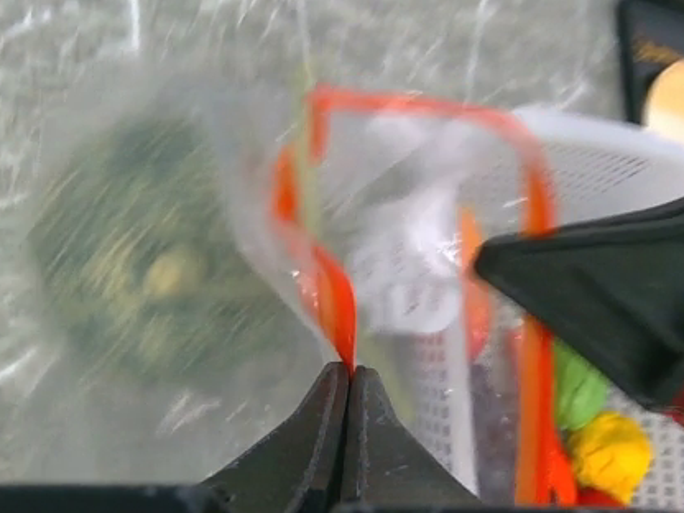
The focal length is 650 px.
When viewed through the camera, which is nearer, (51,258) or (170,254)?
(51,258)

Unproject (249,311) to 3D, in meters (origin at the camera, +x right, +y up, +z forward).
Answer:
(-0.055, -0.034, 0.389)

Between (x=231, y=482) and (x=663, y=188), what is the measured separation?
0.48 metres

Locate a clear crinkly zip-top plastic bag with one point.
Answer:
[211, 152]

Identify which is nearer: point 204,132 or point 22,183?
point 22,183

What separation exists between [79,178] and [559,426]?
366 millimetres

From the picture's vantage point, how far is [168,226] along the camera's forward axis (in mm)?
372

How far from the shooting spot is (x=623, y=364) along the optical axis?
209 millimetres

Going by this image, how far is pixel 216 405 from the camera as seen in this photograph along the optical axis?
0.37 meters

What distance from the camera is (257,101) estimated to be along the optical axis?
1.349 feet

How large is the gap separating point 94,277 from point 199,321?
0.201 feet

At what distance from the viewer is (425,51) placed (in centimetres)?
48.5

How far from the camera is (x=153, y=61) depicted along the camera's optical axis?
0.38 metres

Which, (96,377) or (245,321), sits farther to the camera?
(245,321)

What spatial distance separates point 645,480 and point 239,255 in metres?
0.37

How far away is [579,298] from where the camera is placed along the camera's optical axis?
0.21m

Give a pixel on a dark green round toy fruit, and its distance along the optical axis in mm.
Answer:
[137, 258], 362 mm

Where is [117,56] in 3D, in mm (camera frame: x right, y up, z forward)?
(-124, 110, 371)

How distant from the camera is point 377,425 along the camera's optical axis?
103 mm
